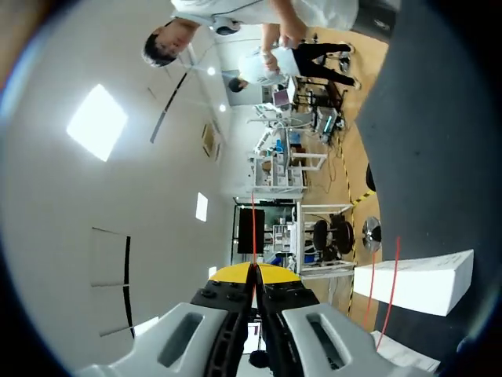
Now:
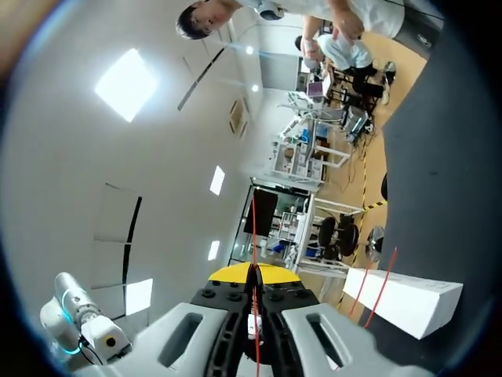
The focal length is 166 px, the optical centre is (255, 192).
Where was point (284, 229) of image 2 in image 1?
[277, 242]
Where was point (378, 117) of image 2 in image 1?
[347, 111]
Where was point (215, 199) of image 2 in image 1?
[202, 226]
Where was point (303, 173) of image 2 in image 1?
[285, 183]
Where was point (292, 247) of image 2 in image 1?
[290, 258]
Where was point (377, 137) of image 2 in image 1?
[350, 131]
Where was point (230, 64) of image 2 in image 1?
[194, 88]
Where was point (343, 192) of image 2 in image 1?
[327, 192]
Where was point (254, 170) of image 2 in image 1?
[236, 189]
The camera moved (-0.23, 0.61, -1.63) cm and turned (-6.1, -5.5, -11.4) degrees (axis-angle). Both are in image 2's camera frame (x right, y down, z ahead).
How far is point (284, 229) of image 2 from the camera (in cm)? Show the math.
Match in image 1: (277, 242)
Lens distortion: small
Corrected for the turn = (277, 242) rotated by (6.1, 5.5, 11.4) degrees = (284, 229)
Disparity in x = 284 − 284 = 0 px, too small to triangulate
Estimated depth ≈ 209.2 cm
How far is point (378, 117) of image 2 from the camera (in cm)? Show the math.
Match in image 1: (347, 111)
Lens distortion: too large to triangulate
Estimated depth ≈ 156.5 cm
